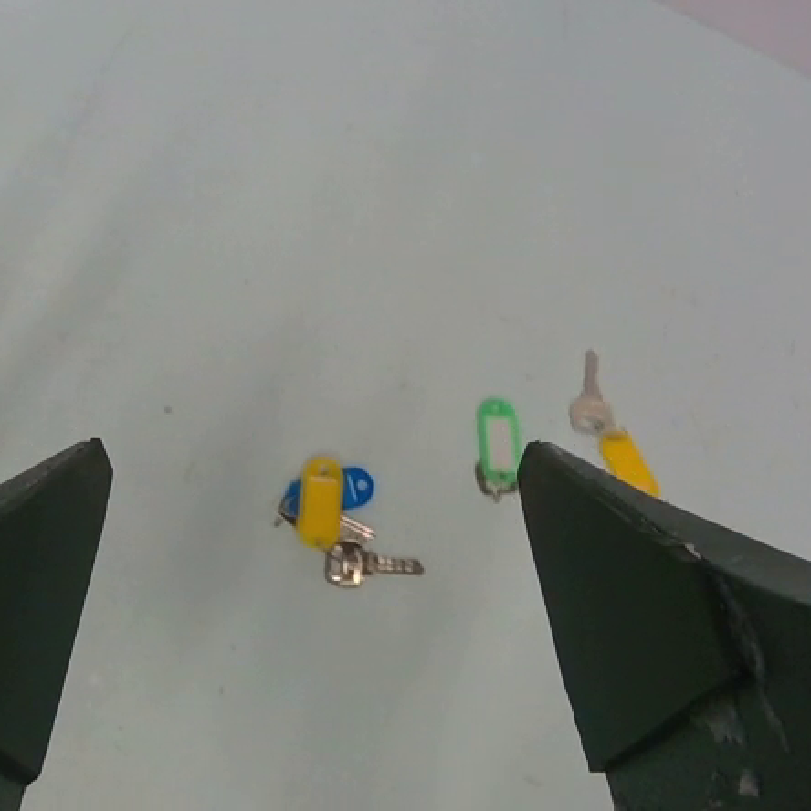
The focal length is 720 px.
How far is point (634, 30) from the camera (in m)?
0.525
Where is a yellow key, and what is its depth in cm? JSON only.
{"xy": [610, 439], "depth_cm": 41.8}
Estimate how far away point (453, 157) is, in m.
0.467
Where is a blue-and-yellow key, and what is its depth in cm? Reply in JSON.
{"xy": [329, 506], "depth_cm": 37.5}
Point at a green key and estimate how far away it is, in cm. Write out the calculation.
Location: (497, 441)
Endpoints: (499, 399), (499, 497)
Size in the image = 497 - 399 = 98 px
Actual size ≈ 5.7 cm
Depth = focal length * actual size / size in the image = 720 * 5.7 / 98 = 41.9 cm
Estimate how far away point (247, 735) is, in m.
0.344
